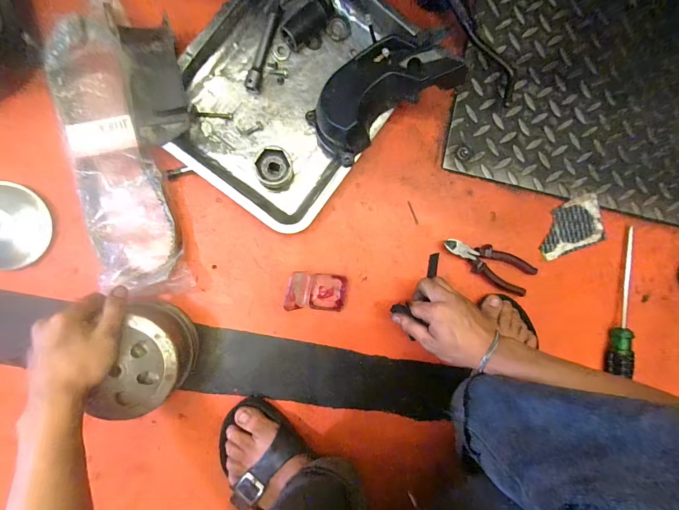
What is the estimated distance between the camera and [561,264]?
548 millimetres

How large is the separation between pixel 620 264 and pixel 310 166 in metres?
0.538

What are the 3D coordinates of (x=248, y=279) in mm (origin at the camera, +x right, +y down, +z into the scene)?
(-135, 37, 480)

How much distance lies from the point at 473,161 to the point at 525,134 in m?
0.100

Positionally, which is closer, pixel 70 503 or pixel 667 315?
pixel 70 503

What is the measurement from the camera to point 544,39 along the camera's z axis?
533 mm

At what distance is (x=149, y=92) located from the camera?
1.359ft

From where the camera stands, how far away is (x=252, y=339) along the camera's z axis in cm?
48.3

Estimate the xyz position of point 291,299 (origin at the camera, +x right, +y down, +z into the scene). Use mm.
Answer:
(-66, 61, 442)

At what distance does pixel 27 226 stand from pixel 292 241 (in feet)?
1.144

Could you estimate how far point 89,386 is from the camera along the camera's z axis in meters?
0.340

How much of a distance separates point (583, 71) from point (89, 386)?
820mm

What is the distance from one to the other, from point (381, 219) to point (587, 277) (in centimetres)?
37.1

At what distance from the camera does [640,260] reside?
56.3cm

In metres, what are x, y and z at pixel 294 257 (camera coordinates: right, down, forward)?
(-0.068, 0.004, 0.484)

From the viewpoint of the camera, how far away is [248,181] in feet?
1.563

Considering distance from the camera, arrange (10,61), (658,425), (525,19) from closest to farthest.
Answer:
(658,425) < (10,61) < (525,19)

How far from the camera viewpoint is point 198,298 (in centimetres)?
46.2

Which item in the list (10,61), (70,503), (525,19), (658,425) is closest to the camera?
(658,425)

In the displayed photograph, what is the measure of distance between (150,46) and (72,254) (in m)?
0.297

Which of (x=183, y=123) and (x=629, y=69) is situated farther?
(x=629, y=69)

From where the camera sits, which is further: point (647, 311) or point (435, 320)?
point (647, 311)

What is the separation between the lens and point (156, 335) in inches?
15.17
